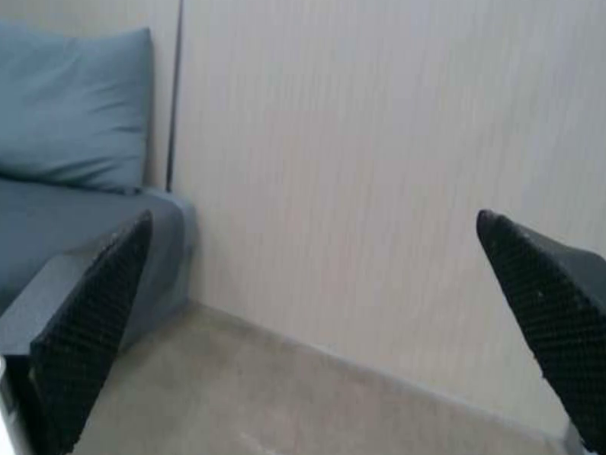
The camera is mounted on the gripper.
Q1. which one closer to camera, point (x=181, y=145) or point (x=31, y=243)?
A1. Point (x=31, y=243).

Q2. In this picture, how far from the camera is point (x=71, y=202)? In metres, please.
A2. ~0.962 meters.

Q3. Point (x=341, y=245) is how far from the camera? In metres, please.
A3. ~1.175 meters.

Q4. Compare point (x=320, y=66) with point (x=200, y=314): which one is closer to the camera?
A4. Point (x=320, y=66).

Q5. What's the camera's distance to point (x=347, y=188)? In metres, please.
A5. ~1.139 meters.

